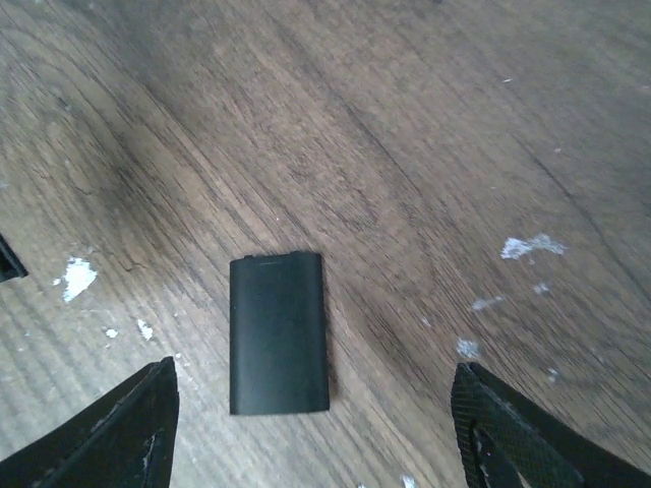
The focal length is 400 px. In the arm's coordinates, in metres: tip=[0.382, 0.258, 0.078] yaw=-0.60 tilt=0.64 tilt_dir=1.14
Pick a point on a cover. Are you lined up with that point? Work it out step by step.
Cover: pixel (278, 333)
Going straight down, the gripper lands at: (349, 362)
Gap right in the image: about -0.028 m
Gap up in the image: about 0.010 m
Image right, in the arm's axes = (cos(yaw), sin(yaw)) = (cos(-0.60), sin(-0.60)) = (0.825, -0.565)
Image up, in the arm's axes = (-sin(yaw), cos(yaw)) = (0.565, 0.825)
Move = gap right * image right + gap up * image up = -0.028 * (0.825, -0.565) + 0.010 * (0.565, 0.825) = (-0.017, 0.024) m
New position = tip + move = (0.382, 0.258) + (-0.017, 0.024) = (0.365, 0.282) m
Distance to move = sqrt((-0.017)^2 + 0.024^2) = 0.029 m
Lined up (within 0.02 m)? 0.029 >= 0.02, so no
